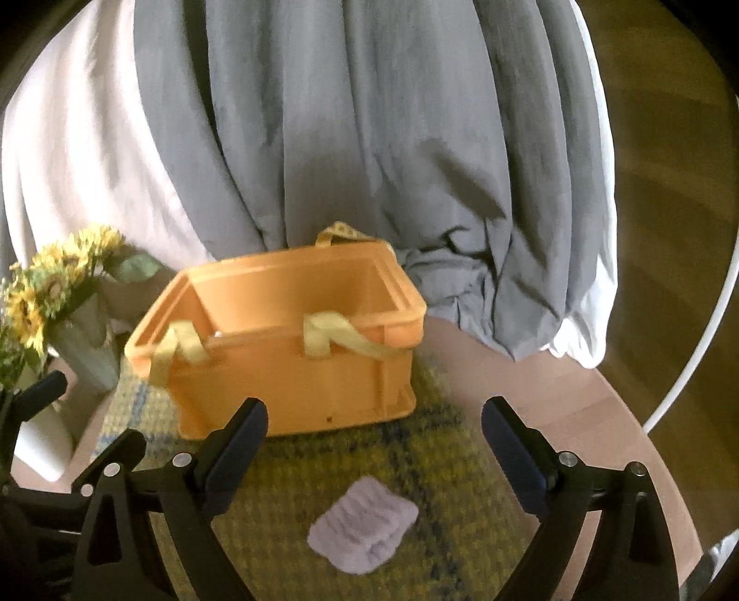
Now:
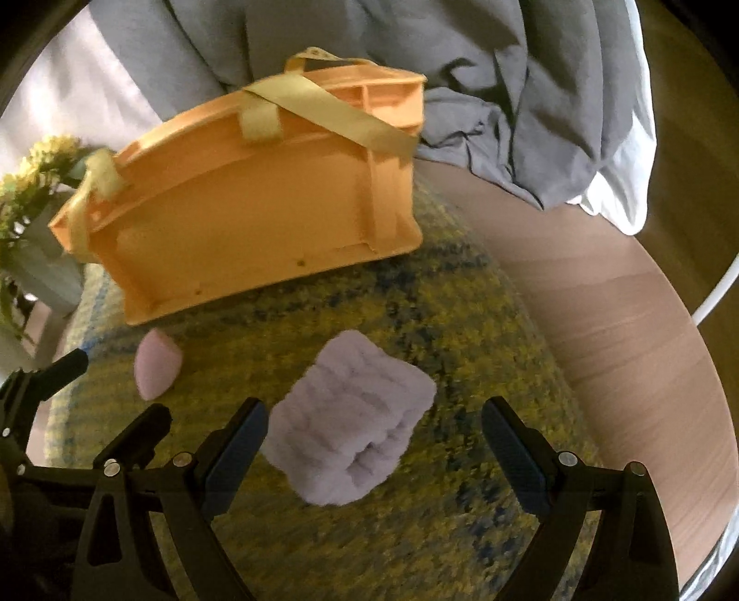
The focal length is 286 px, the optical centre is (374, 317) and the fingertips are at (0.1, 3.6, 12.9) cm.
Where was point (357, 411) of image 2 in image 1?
[373, 522]
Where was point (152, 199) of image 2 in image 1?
[225, 368]
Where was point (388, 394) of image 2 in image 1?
[390, 516]
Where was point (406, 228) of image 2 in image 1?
[405, 399]
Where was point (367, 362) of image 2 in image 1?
[379, 497]
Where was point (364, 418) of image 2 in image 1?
[377, 526]
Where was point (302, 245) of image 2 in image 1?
[331, 408]
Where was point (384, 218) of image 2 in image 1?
[390, 393]
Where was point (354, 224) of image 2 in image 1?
[369, 397]
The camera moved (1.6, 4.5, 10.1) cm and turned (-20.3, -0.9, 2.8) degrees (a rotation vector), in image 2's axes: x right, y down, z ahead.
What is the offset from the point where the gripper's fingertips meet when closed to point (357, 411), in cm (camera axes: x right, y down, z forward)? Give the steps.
Same point in image 1: (373, 522)
Lens distortion: too large to triangulate
Depth ≈ 11.5 cm
Right of the camera = (x - centre x) × depth / focal length = (357 - 374) × 11.5 / 286 = -0.7 cm
Down from the camera = (y - centre y) × depth / focal length = (411 - 317) × 11.5 / 286 = 3.8 cm
From the fingertips = (right, down, depth) - fingertips = (-0.7, 3.8, 11.5) - (0.1, 3.6, 12.9) = (-0.8, 0.2, -1.4) cm
Between the fingers? yes
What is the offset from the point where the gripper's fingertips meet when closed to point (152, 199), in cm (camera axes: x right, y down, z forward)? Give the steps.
Same point in image 1: (225, 368)
Lens distortion: too large to triangulate
Depth ≈ 13.1 cm
Right of the camera ≈ -14.3 cm
Down from the camera ≈ -7.6 cm
From the fingertips = (right, down, depth) - fingertips = (-14.3, -7.6, 13.1) - (0.1, 3.6, 12.9) = (-14.4, -11.2, 0.2) cm
Between the fingers? no
